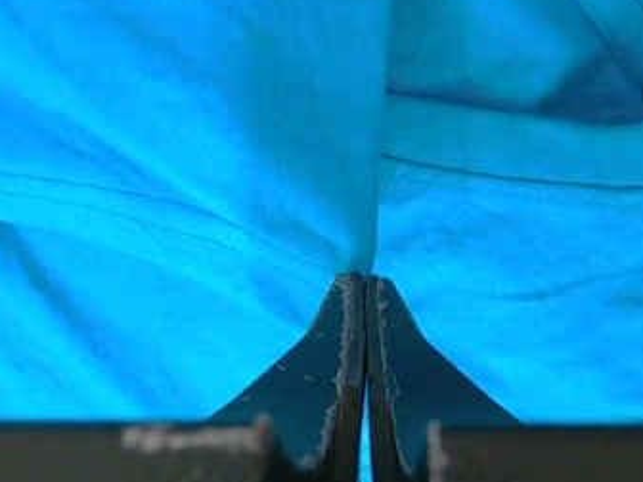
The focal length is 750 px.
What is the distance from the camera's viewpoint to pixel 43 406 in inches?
9.88

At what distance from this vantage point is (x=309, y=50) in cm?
16.0

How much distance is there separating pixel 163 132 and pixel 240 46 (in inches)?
1.05

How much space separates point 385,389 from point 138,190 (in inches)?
4.23

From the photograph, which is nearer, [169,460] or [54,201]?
[169,460]

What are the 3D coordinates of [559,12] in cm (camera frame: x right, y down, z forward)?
(5.2, -5.0, 15.7)

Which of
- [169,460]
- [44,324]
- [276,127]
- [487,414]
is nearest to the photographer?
[169,460]

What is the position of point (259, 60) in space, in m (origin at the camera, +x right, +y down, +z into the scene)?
(-0.013, -0.039, 0.161)

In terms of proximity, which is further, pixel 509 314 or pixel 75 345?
pixel 75 345

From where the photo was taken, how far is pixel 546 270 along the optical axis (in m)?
0.183

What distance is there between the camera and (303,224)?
15.8 centimetres

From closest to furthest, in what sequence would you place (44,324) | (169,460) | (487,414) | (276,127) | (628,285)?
(169,460) < (487,414) < (276,127) < (628,285) < (44,324)

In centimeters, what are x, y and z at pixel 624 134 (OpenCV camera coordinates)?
(6.7, -2.3, 15.9)

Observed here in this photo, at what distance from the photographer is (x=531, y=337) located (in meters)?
0.194

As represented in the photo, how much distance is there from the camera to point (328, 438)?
0.073 metres

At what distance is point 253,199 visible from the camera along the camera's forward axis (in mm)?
162

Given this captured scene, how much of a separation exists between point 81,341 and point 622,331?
0.157m

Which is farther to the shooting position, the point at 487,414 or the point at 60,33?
the point at 60,33

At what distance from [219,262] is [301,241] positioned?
2.9cm

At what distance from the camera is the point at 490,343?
0.198 m

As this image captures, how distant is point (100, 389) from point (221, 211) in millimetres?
99

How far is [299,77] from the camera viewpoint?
0.160 meters
